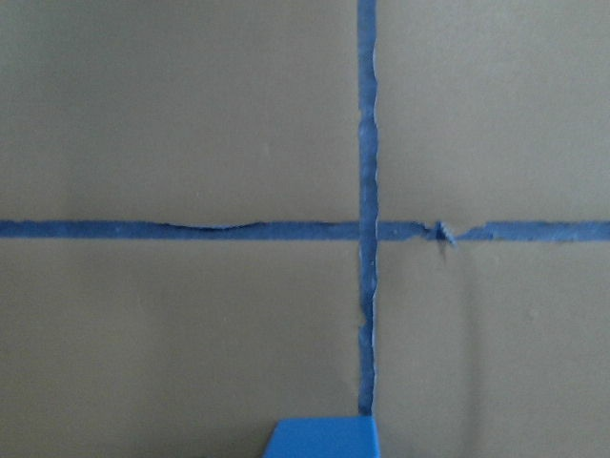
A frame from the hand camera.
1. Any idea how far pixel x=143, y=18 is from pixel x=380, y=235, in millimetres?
172 mm
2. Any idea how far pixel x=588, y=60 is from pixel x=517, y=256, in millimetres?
104 mm
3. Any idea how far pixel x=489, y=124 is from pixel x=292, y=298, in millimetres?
133 mm
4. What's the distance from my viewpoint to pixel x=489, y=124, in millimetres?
221 mm
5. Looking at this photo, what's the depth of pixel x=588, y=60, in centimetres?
21.8 cm
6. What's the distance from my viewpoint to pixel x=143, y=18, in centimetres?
23.7 cm
